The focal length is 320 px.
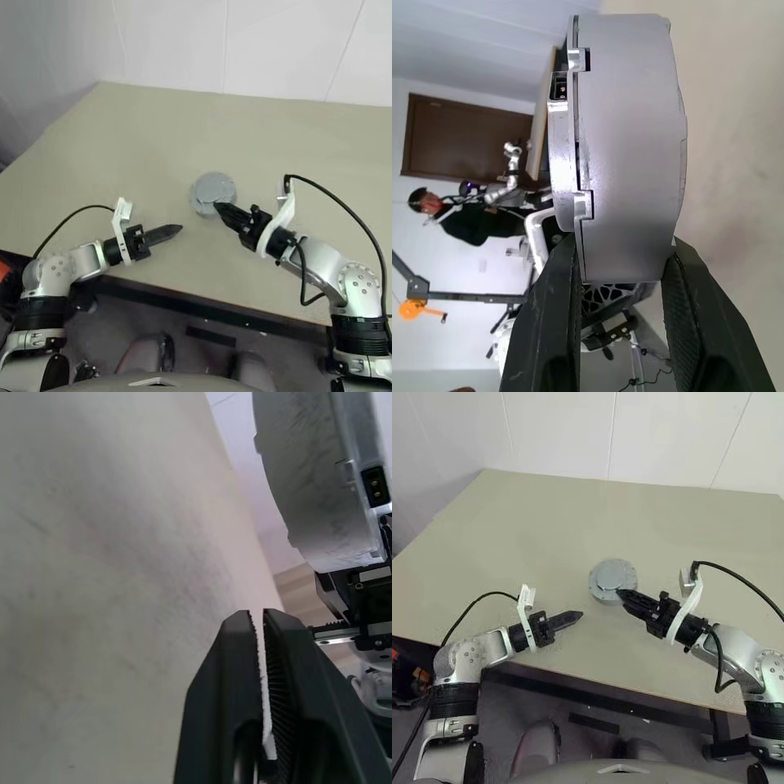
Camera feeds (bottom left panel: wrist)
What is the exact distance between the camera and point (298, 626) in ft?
0.255

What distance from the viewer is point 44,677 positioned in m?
0.117

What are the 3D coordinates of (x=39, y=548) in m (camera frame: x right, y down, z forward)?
(-0.065, -0.016, 0.139)

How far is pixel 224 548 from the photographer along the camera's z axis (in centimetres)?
38.8

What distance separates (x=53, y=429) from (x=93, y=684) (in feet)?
0.446

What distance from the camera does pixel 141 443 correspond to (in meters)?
0.281

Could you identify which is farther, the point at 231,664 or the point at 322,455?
the point at 322,455

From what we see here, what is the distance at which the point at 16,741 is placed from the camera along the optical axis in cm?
10.1

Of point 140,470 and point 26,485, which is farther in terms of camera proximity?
point 140,470

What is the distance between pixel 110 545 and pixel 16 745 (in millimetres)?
111

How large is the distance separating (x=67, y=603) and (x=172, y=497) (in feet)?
0.607

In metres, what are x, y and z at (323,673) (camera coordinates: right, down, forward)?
(0.026, 0.018, 0.065)

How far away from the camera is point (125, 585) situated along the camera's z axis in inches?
7.26

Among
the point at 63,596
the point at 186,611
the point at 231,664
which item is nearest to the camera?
the point at 231,664

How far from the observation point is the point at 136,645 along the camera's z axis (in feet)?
0.563

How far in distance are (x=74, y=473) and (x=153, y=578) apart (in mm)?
75

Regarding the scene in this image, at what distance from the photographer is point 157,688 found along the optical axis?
174 mm

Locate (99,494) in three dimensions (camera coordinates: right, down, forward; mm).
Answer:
(-57, -55, 195)

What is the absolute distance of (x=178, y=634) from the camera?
216 mm

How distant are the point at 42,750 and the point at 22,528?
0.084m

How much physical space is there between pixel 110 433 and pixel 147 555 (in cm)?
9.6

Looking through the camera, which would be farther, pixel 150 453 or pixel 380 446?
pixel 150 453

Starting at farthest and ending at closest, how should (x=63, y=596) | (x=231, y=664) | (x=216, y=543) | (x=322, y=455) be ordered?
1. (x=216, y=543)
2. (x=63, y=596)
3. (x=322, y=455)
4. (x=231, y=664)
